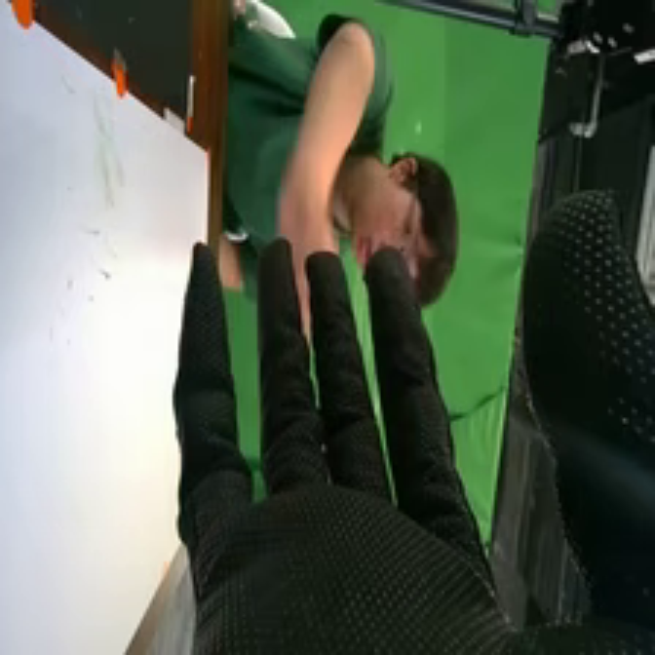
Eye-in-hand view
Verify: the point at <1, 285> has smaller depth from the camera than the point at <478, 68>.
yes
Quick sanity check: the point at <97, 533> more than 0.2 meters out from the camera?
yes
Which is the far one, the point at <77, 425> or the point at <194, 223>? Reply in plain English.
It would be the point at <194, 223>.
